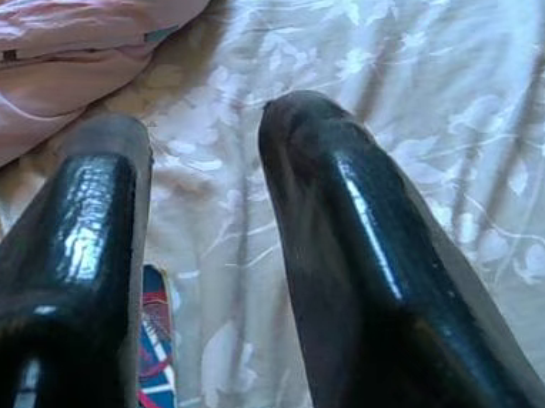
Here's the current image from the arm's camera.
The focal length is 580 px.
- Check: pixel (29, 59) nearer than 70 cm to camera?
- yes
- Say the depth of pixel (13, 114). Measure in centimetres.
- It's 38.9 cm away.
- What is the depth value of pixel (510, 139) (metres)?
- 0.421 m from the camera.
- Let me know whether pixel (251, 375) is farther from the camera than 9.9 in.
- yes
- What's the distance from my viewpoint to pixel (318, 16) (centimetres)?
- Approximately 48.6 cm.
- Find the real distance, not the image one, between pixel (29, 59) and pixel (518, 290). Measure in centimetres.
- 36.7 cm or so.
